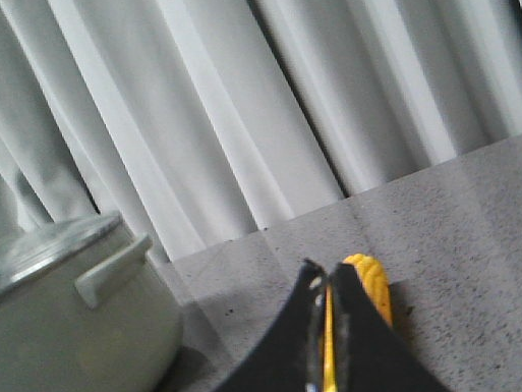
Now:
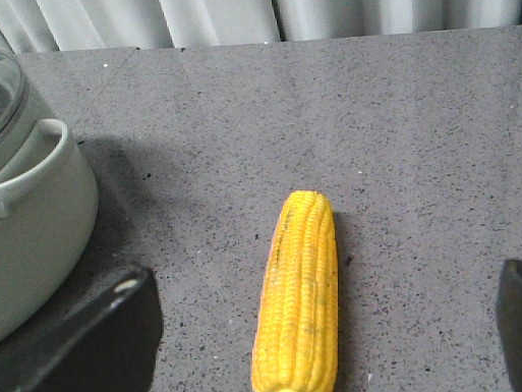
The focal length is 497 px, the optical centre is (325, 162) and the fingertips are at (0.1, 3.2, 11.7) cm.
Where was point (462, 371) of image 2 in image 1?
out of view
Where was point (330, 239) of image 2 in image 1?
[379, 282]
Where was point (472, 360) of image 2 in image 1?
out of view
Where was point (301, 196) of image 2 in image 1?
[350, 259]
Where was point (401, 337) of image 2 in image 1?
[466, 350]
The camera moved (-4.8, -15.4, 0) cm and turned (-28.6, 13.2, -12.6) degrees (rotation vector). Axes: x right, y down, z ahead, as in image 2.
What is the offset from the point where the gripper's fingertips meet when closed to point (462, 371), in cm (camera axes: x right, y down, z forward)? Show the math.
Match in image 1: out of view, so can't triangulate
Estimated depth ≈ 30.5 cm
Right of the camera ≈ 8.3 cm
Down from the camera ≈ 12.7 cm
From the fingertips = (right, down, depth) - fingertips = (8.3, 12.7, 30.5) - (0.1, 3.2, 11.7) = (8.2, 9.5, 18.8) cm
Between the fingers? no
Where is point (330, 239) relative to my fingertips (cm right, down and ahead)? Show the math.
Match in image 1: (379, 282)
Lens distortion: small
Without the rotation = (379, 282) rotated by (28.6, -13.2, 12.6) degrees = (263, 25)
Shift in y = 25 - 239 = -214 px
Pixels from centre = 25 - 162 = -137 px
Depth = (focal length · move down - pixels from centre · move ahead) / shift = (497 · (-15.4) - (-137) · 0) / (-214) = (-7653.8 - 0) / (-214) = -7653.8 / (-214) = 35.8 cm
Right of the camera = (x - centre x) · depth / focal length = (330 - 325) · 35.8 / 497 = 0.4 cm
Down from the camera = (y - centre y) · depth / focal length = (239 - 162) · 35.8 / 497 = 5.5 cm
From the fingertips = (right, down, depth) - fingertips = (0.4, 5.5, 35.8) - (0.1, 3.2, 11.7) = (0.3, 2.3, 24.1) cm
Between the fingers? no
